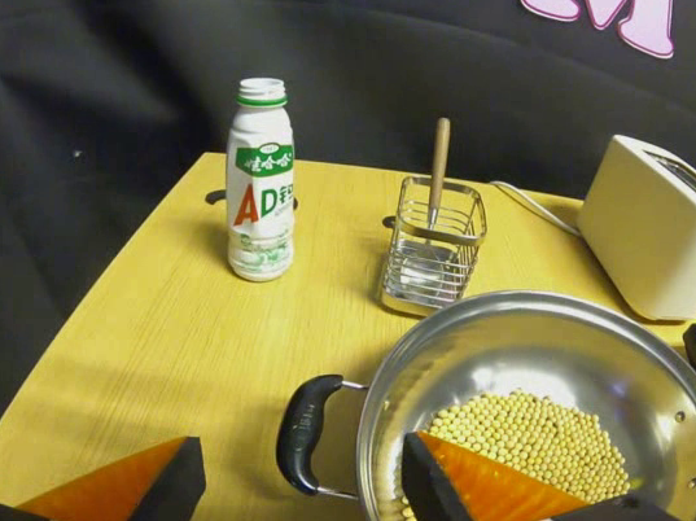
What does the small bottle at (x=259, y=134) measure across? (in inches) 2.1 inches
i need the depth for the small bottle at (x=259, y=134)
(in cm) 30.4 centimetres
